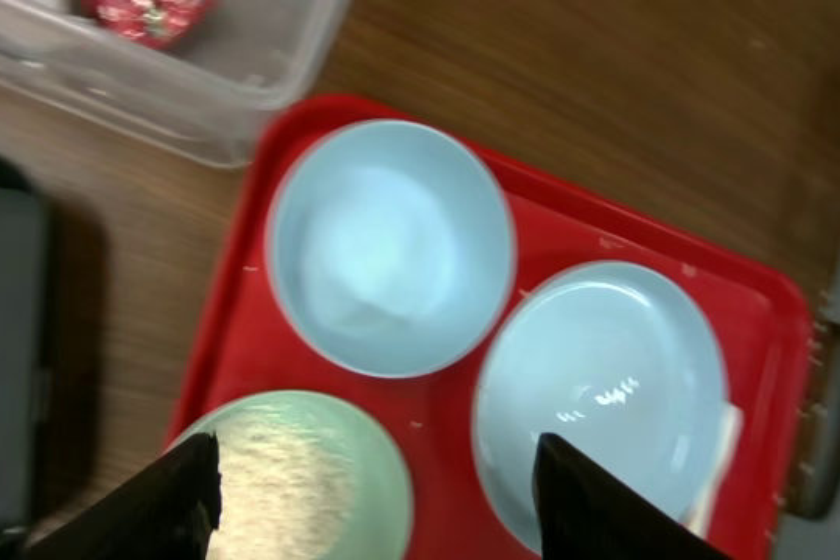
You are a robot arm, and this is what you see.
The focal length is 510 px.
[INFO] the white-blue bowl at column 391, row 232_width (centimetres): 11.9
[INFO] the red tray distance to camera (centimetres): 26.2
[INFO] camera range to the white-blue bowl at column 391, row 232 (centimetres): 28.0
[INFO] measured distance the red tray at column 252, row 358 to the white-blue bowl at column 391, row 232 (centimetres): 10.0
